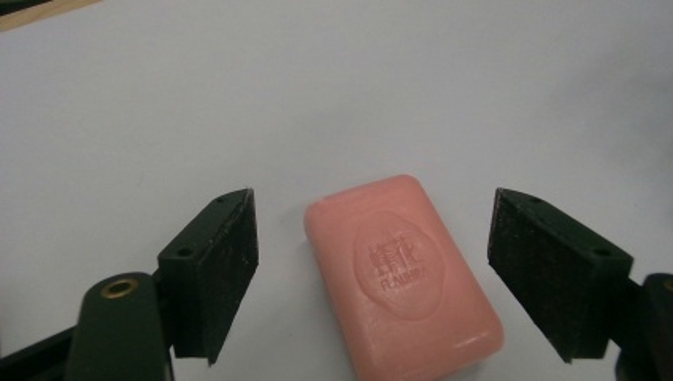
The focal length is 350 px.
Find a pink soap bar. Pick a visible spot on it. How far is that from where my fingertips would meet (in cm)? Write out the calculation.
Where the fingertips would meet: at (366, 213), depth: about 11.4 cm
Pink soap bar: at (421, 329), depth: about 11.5 cm
Ahead = object depth - fingertip depth = 11.5 - 11.4 = 0.1 cm
Right of the fingertips: about 1.9 cm
Down from the fingertips: about 3.9 cm
Distance = sqrt(ahead^2 + right^2 + down^2) = sqrt(0.1^2 + 1.9^2 + 3.9^2) = 4.3 cm
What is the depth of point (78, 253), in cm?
16.0
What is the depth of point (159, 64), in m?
0.235
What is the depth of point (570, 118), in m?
0.204
